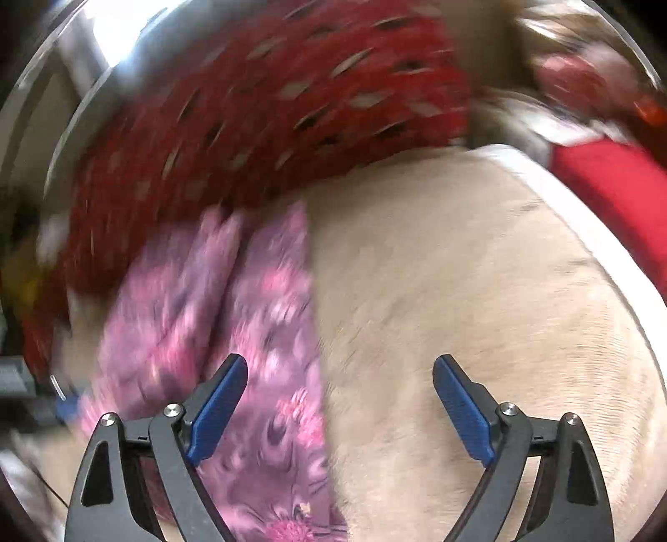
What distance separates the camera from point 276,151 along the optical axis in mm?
314

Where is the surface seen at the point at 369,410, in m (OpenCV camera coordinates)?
(0.018, 0.073, 0.137)

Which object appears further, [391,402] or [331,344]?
[331,344]

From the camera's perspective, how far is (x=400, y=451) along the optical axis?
11.7 centimetres

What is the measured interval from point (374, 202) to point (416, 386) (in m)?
0.187

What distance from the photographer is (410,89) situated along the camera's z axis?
10.17 inches

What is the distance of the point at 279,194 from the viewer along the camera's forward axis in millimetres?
364

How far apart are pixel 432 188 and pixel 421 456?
0.235 m

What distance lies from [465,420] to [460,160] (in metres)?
0.293

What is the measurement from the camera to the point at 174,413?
0.065 metres

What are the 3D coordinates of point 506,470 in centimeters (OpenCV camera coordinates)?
(4.3, 4.7, 4.2)

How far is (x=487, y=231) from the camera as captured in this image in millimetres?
183

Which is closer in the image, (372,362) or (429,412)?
(429,412)

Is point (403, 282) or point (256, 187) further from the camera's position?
point (256, 187)

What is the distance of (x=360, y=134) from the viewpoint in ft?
1.009

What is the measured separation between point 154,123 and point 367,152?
1.043 feet

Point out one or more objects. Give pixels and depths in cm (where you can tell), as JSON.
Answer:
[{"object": "red patterned cloth", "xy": [271, 125], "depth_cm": 28.5}, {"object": "purple floral garment", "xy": [266, 334]}]

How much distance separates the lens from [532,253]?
0.507ft
